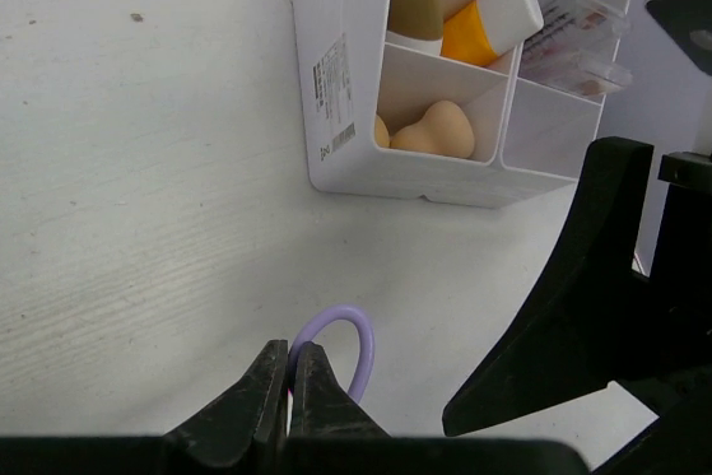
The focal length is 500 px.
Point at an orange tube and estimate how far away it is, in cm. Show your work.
Position in the image: (471, 41)
Endpoints: (455, 14), (473, 63)
Span in the image = √((473 − 455)² + (63 − 14)²) = 52 px
Real span ≈ 3.1 cm
Depth = focal length × real span / span in the image = 500 × 3.1 / 52 = 29.8 cm
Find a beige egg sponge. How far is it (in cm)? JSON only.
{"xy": [437, 129], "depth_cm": 30.1}
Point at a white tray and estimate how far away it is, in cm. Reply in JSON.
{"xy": [343, 116], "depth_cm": 28.4}
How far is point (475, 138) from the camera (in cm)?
31.6
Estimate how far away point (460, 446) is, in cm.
3.4
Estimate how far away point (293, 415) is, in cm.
9.0
